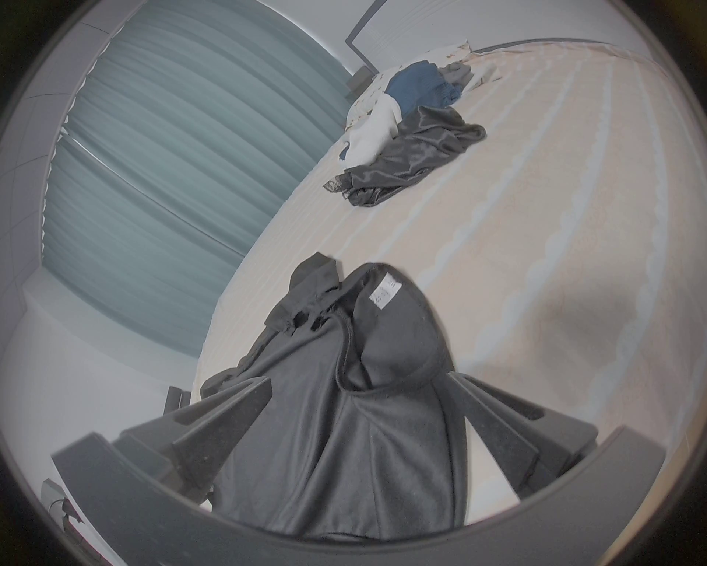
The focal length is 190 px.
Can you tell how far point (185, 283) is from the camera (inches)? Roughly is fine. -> 57in
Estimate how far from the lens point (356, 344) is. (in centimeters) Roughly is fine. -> 18cm
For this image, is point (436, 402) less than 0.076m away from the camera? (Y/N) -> N
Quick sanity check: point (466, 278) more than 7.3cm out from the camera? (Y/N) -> Y
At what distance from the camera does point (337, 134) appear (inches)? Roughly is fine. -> 50in
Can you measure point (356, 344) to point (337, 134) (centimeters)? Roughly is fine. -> 164cm
